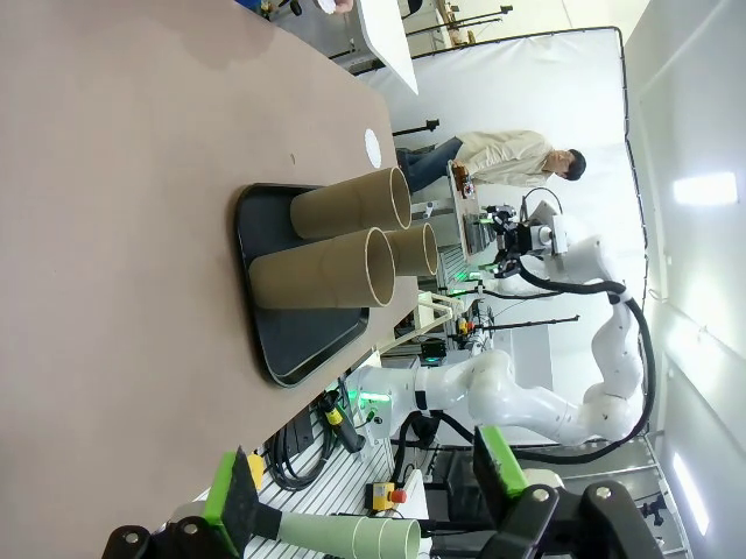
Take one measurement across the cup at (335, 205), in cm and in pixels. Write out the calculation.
Actual size ≈ 16.3 cm
Edges: (291, 210), (409, 197)
Size in the image = √((409 - 291)² + (210 - 197)²) = 119 px
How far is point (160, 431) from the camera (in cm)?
32.5
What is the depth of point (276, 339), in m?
0.519
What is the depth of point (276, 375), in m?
0.507
